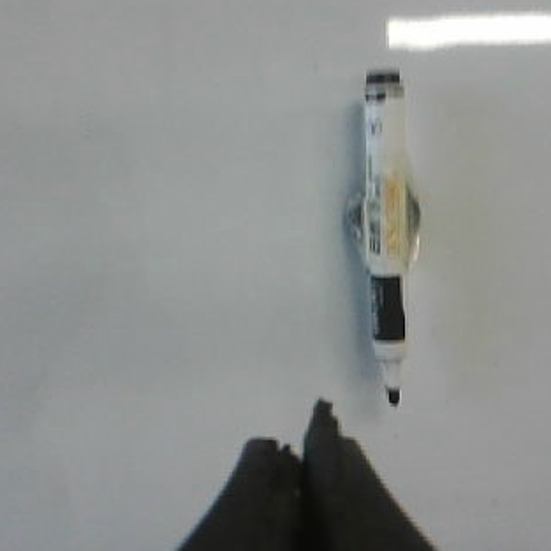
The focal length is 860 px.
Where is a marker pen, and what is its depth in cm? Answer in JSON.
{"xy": [384, 215], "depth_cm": 33.4}
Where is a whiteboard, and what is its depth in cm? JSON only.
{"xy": [51, 168], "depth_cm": 35.0}
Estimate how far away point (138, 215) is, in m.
0.355
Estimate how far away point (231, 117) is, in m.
0.345
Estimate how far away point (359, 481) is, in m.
0.105
